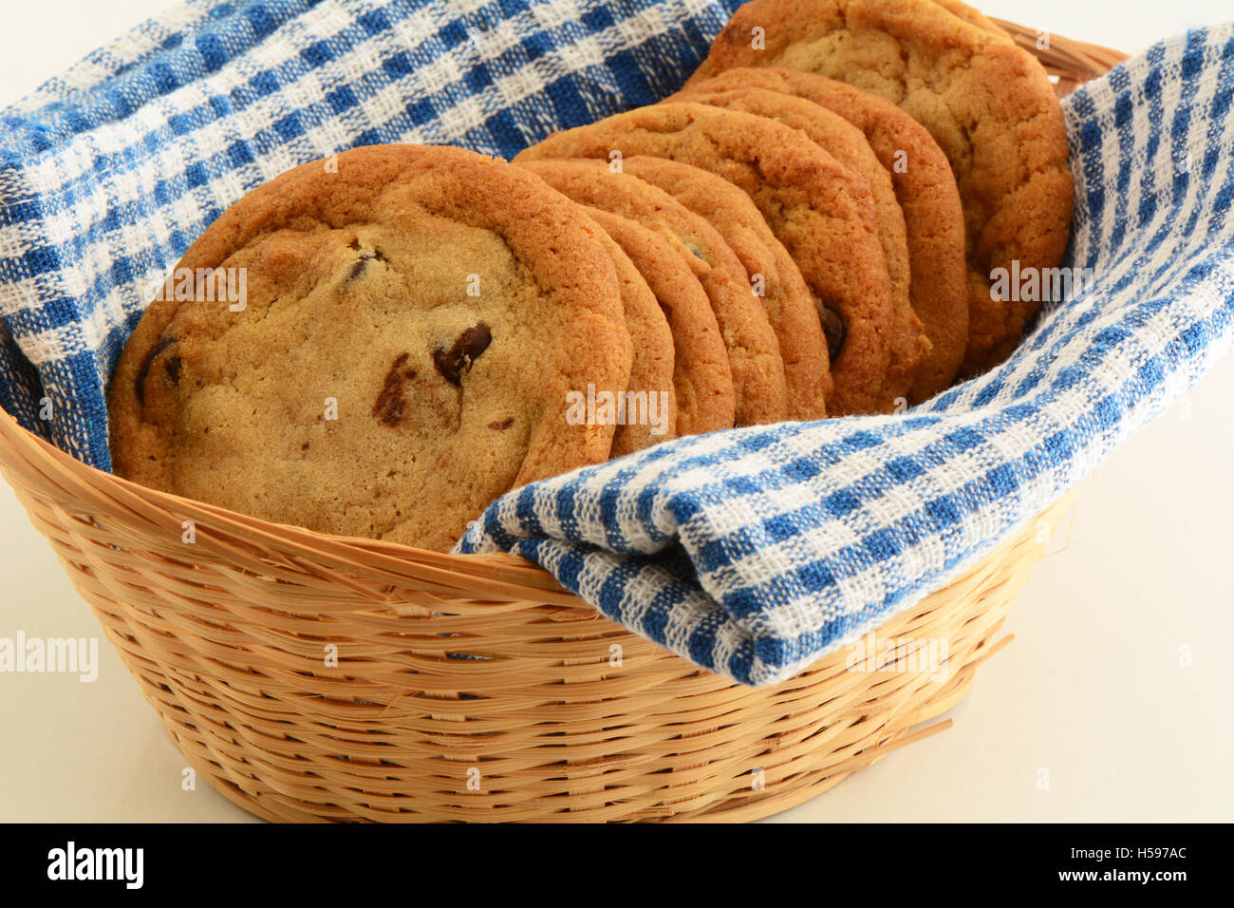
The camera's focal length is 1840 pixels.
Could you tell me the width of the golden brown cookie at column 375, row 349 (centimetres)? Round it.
The width of the golden brown cookie at column 375, row 349 is 9 centimetres.
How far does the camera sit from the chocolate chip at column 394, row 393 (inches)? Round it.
From the lens, the chocolate chip at column 394, row 393 is about 12 inches away.
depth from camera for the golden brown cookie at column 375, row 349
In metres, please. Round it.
Relative to the camera, the golden brown cookie at column 375, row 349 sits at a depth of 0.31 metres.
